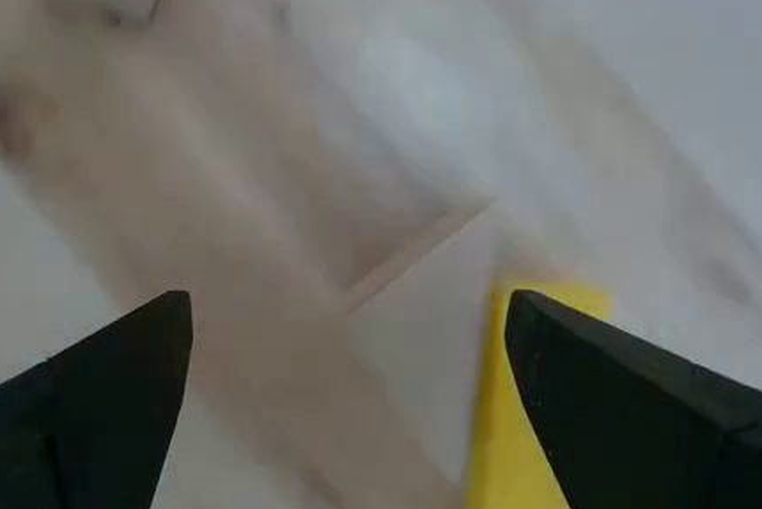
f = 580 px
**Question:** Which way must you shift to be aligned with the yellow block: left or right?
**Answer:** My answer: right.

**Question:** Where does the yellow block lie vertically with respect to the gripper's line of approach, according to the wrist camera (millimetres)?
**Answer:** Just 48 millimeters down.

